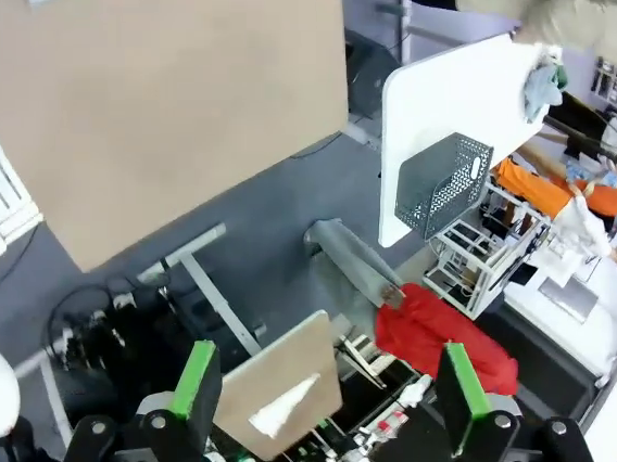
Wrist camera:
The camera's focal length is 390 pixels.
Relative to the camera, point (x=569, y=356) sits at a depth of 397.8 cm.
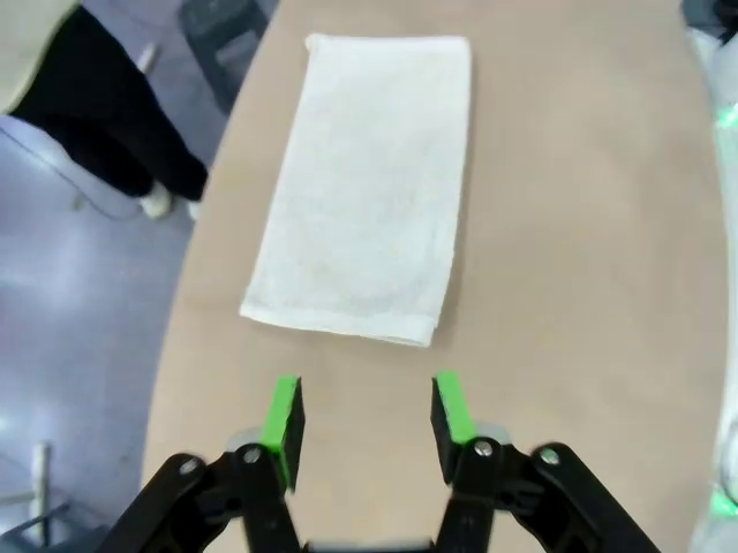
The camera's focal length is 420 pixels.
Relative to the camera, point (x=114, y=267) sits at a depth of 144.5 cm.
